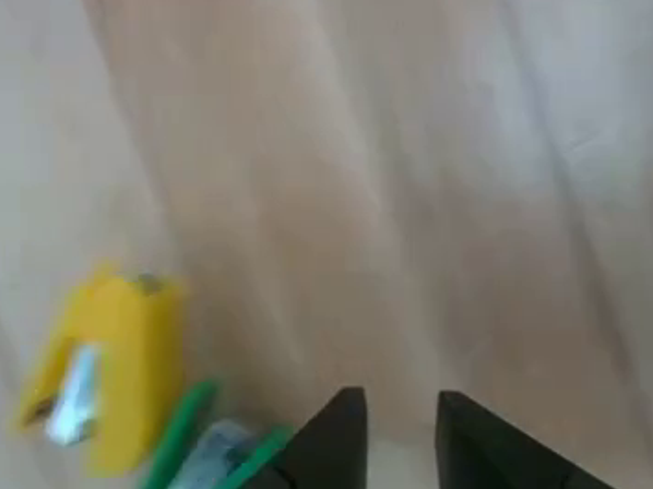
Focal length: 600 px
Does the yellow stapler located at (102, 375) sit on the left-hand side of the gripper in this picture? -> yes
